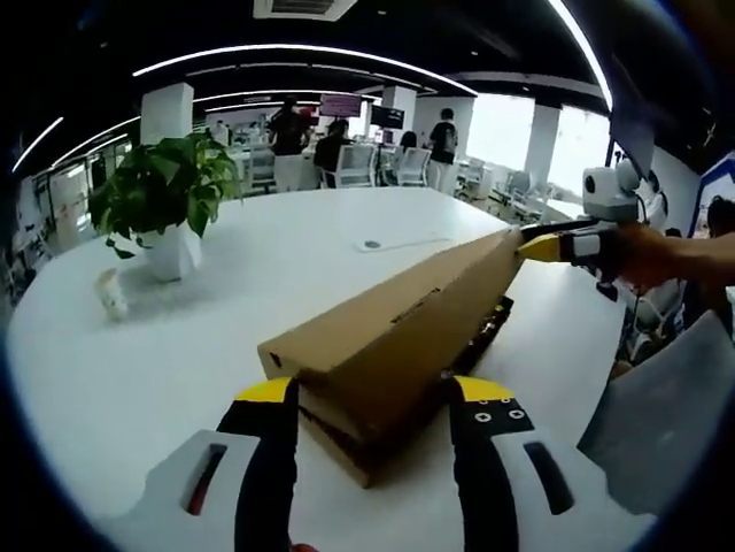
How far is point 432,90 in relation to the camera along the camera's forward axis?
5074mm

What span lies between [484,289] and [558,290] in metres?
0.55

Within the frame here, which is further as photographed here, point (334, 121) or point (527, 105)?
point (527, 105)

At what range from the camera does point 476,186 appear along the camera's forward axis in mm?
4495

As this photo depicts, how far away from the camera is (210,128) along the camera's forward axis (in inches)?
179.53

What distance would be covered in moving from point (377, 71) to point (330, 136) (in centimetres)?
372.7

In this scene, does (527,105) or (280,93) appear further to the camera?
(280,93)

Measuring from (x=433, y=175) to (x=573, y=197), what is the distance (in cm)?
287.6

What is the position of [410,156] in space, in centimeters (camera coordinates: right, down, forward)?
(47.8, -162.2, 308.0)

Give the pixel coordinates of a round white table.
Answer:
(151,380)

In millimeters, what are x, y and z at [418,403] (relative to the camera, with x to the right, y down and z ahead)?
(19, 57, 96)

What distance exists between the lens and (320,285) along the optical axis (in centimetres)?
44.6

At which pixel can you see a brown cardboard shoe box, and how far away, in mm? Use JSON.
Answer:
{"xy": [379, 345], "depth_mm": 109}

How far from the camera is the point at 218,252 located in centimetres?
50.9

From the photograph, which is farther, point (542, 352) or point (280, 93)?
point (280, 93)

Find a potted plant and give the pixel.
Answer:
(167, 201)

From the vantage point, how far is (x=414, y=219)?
2.670 ft

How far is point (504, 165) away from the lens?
4.43 m

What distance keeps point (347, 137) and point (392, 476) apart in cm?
300.7

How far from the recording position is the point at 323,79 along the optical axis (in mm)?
4825
